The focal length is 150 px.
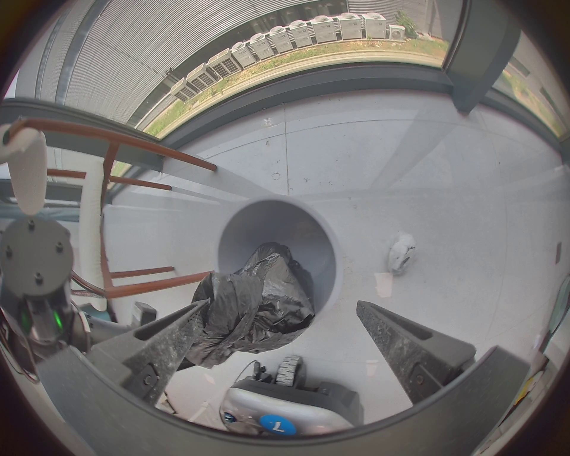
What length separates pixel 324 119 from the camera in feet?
1.427

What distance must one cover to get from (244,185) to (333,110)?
401mm

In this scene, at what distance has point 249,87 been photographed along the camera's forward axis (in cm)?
46.3

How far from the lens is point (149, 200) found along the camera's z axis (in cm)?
79.1

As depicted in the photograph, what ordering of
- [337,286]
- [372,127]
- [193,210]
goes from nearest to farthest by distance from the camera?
[337,286] < [372,127] < [193,210]

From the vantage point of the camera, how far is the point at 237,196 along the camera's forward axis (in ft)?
1.775

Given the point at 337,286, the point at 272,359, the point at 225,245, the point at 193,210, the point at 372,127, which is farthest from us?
the point at 193,210

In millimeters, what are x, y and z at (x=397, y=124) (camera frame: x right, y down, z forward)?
(349, -324, 356)

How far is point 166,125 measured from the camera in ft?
1.949

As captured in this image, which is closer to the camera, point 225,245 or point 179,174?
point 225,245

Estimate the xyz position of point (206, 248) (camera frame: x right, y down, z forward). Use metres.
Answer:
(-0.325, 0.084, 0.594)

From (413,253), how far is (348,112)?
1.510 ft

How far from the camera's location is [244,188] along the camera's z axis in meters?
0.531

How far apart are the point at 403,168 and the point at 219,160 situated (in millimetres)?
659

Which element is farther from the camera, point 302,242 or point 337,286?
point 302,242

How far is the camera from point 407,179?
35.6 cm

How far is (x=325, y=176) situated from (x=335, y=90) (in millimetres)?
327

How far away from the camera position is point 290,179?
0.474 meters

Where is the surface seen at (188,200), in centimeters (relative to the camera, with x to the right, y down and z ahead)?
(-44.5, -13.1, 63.8)

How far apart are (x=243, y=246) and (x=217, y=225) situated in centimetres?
30.4

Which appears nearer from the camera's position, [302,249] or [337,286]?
[337,286]

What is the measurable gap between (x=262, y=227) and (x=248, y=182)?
0.245 m
